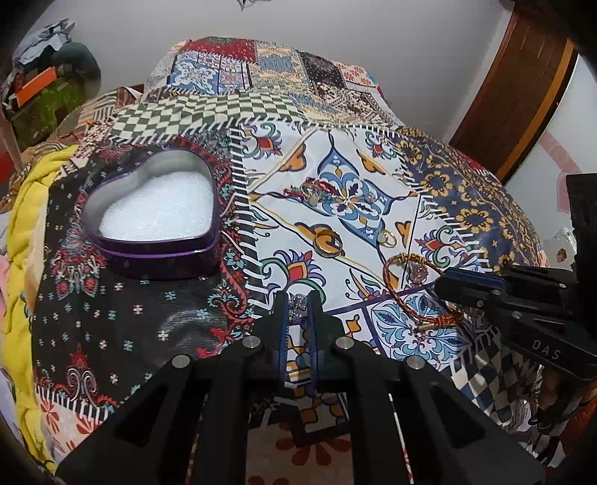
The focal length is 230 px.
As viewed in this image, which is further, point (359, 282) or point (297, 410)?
point (359, 282)

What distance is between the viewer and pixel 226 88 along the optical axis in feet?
1.469

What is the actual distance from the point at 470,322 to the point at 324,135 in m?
0.227

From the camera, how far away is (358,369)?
0.066 meters

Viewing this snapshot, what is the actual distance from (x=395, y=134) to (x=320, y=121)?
0.382 ft

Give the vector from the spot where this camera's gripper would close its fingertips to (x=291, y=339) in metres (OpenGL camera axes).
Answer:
(-0.004, -0.020, 0.011)

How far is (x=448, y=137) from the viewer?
5.863 ft

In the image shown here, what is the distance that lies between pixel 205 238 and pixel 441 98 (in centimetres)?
226.5

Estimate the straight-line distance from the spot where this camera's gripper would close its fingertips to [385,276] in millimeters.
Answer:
73

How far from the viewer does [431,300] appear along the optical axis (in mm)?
156

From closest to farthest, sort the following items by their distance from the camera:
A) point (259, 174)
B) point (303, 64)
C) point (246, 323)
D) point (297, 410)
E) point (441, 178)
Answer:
point (297, 410) < point (246, 323) < point (259, 174) < point (441, 178) < point (303, 64)

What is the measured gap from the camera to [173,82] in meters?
0.363

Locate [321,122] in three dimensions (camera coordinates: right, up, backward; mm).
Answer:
(27, 144, -253)

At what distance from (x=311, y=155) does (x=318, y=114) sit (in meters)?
0.098

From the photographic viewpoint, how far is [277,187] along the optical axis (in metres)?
0.194

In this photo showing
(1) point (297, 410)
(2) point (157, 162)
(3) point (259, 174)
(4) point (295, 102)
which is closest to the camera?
(1) point (297, 410)

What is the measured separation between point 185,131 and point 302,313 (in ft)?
0.712

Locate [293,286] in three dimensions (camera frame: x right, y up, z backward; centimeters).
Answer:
(-0.4, -2.9, -14.2)

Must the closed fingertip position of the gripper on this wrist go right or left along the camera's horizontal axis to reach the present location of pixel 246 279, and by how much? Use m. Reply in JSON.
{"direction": "left", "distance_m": 0.032}

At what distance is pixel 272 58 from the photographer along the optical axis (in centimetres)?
54.5

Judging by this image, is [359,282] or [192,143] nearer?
[359,282]

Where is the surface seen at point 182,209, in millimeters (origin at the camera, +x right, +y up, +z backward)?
(-74, 20, -132)

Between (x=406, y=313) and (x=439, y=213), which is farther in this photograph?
(x=439, y=213)

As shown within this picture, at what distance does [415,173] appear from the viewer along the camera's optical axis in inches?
10.23

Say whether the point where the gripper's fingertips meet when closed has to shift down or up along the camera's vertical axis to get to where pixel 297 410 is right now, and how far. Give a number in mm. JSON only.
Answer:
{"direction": "down", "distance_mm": 50}

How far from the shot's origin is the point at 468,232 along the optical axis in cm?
17.7

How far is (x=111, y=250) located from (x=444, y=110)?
7.944 feet
